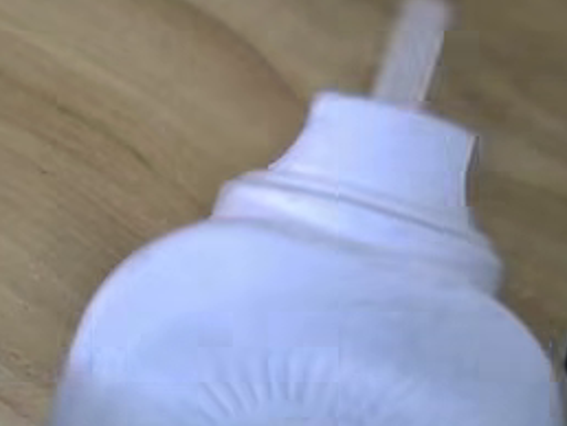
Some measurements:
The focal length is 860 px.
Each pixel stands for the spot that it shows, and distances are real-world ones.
Tell me the distance between the spot at pixel (482, 64) and the spot at pixel (207, 14). Answer in a sentence. The direct distance between the spot at pixel (482, 64) and the spot at pixel (207, 14) works out to 3.8 centimeters.
Looking at this photo, what's the depth of the spot at pixel (207, 14)? Answer in a sentence. Looking through the camera, the spot at pixel (207, 14) is about 12.0 centimeters away.
The spot at pixel (477, 288) vs the spot at pixel (482, 64): is the first one nearer the camera? yes
How far from the camera would you say the spot at pixel (170, 167) is? Answer in a sentence. In camera coordinates, the spot at pixel (170, 167) has a depth of 11.9 centimeters.
